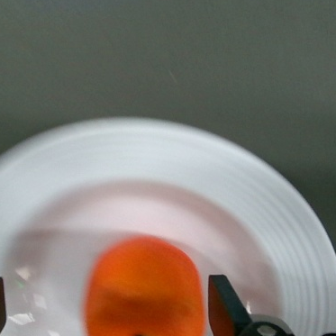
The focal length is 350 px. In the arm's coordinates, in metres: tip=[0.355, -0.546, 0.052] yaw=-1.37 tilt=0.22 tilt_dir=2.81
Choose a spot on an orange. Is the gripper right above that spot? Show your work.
Orange: at (145, 306)
Spot straight below the gripper: (112, 280)
Error right in the image ≈ 0.018 m
Error up in the image ≈ -0.008 m
Image right, in the arm's axes = (cos(yaw), sin(yaw)) = (cos(-1.37), sin(-1.37)) = (0.199, -0.980)
Image up, in the arm's axes = (-sin(yaw), cos(yaw)) = (0.980, 0.199)
Move = error right × image right + error up × image up = 0.018 × (0.199, -0.980) + (-0.008) × (0.980, 0.199) = (-0.004, -0.019) m
Target = tip + move = (0.355, -0.546) + (-0.004, -0.019) = (0.351, -0.565) m
Distance to move = √((-0.004)² + (-0.019)²) = 0.019 m
Lined up (within 0.02 m)? 0.019 < 0.02, so yes
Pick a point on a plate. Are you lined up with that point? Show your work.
Plate: at (272, 216)
Spot straight below the gripper: (112, 280)
Error right in the image ≈ 0.083 m
Error up in the image ≈ 0.028 m
Image right, in the arm's axes = (cos(yaw), sin(yaw)) = (cos(-1.37), sin(-1.37)) = (0.199, -0.980)
Image up, in the arm's axes = (-sin(yaw), cos(yaw)) = (0.980, 0.199)
Move = error right × image right + error up × image up = 0.083 × (0.199, -0.980) + 0.028 × (0.980, 0.199) = (0.044, -0.076) m
Target = tip + move = (0.355, -0.546) + (0.044, -0.076) = (0.399, -0.622) m
Distance to move = √(0.044² + (-0.076)²) = 0.088 m
Lined up (within 0.02 m)? 0.088 ≥ 0.02, so no
